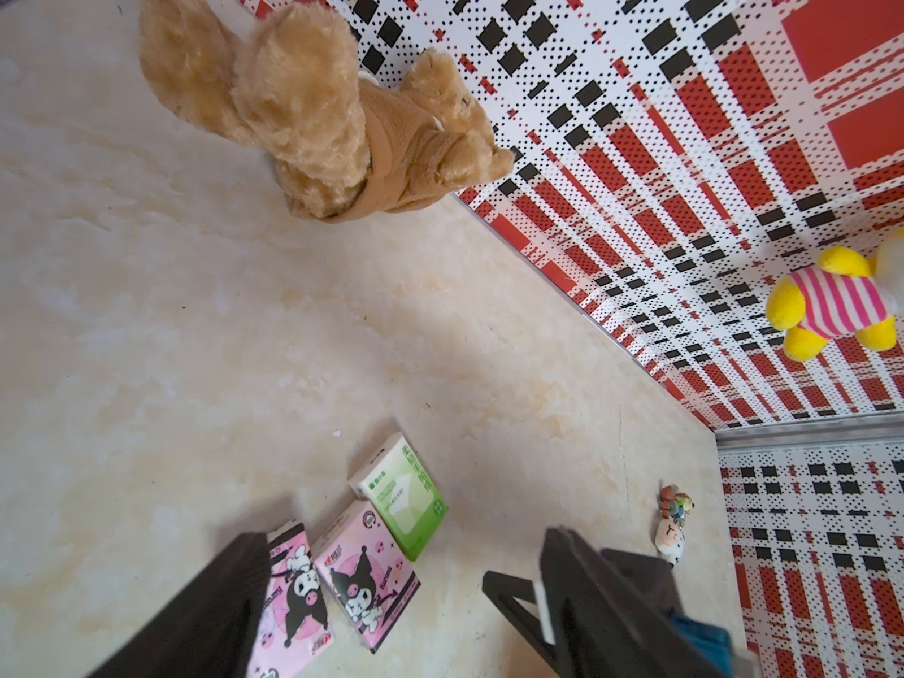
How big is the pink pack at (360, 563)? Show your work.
True span ≈ 7.6 cm
Opposite edges: (334, 522), (396, 619)
Span in pixels = √((396 − 334)² + (619 − 522)²) = 115 px
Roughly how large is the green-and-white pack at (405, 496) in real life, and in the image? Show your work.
True span ≈ 7.7 cm
Opposite edges: (372, 455), (434, 532)
Span in pixels = √((434 − 372)² + (532 − 455)²) = 99 px
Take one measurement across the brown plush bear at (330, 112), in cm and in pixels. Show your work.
True span ≈ 27.5 cm
Opposite edges: (166, 107), (487, 118)
Span in pixels = √((487 − 166)² + (118 − 107)²) = 321 px
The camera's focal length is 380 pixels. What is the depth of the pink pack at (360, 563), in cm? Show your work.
Distance = focal length × true span ÷ span in pixels = 380 × 7.6 ÷ 115 = 25.1 cm
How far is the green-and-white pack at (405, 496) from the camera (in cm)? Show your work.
Distance = focal length × true span ÷ span in pixels = 380 × 7.7 ÷ 99 = 29.6 cm
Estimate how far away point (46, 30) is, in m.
0.268
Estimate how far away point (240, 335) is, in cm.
28.6
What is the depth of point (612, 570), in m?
0.078
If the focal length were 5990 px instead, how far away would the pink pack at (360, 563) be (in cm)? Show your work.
Distance = focal length × true span ÷ span in pixels = 5990 × 7.6 ÷ 115 = 395.9 cm
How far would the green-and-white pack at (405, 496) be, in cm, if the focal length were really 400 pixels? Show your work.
Distance = focal length × true span ÷ span in pixels = 400 × 7.7 ÷ 99 = 31.1 cm
